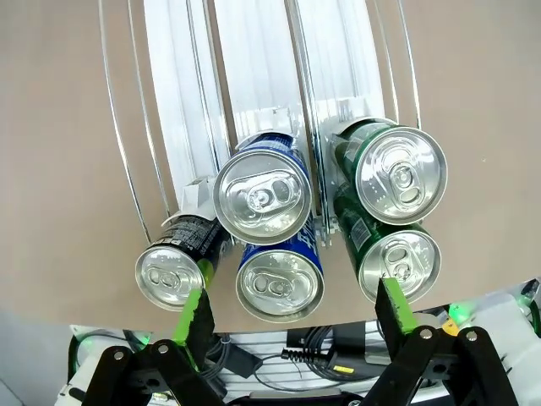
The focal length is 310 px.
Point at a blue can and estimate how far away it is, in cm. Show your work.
Pixel: (281, 288)
Edge pixels: (237, 281), (321, 265)
Span in the image = √((321 - 237)² + (281 - 265)²) = 86 px
True span ≈ 4.9 cm
Depth = focal length × true span / span in the image = 310 × 4.9 / 86 = 17.7 cm
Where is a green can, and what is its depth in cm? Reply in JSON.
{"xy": [393, 164], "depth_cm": 14.4}
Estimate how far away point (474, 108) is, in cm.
25.6
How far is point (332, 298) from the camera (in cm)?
33.5
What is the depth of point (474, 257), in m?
0.308
